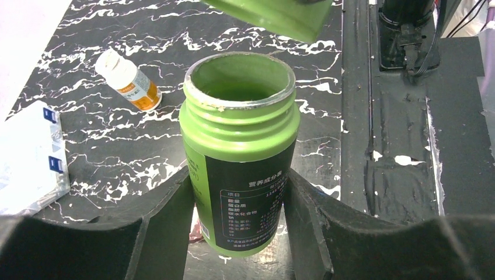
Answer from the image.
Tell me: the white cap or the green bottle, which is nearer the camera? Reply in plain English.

That's the green bottle.

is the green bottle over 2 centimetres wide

Yes

